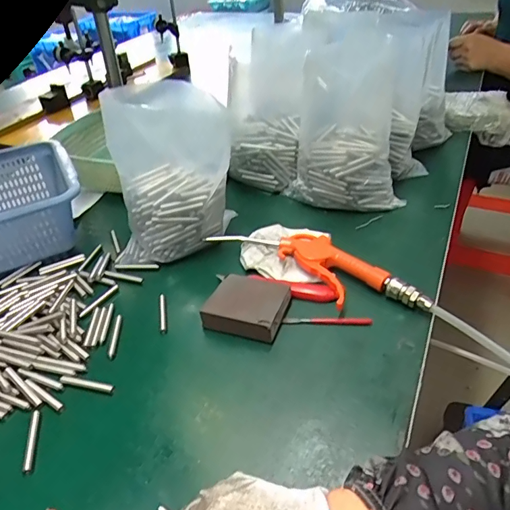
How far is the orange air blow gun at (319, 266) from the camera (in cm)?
53.3
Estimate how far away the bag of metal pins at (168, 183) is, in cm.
54.6
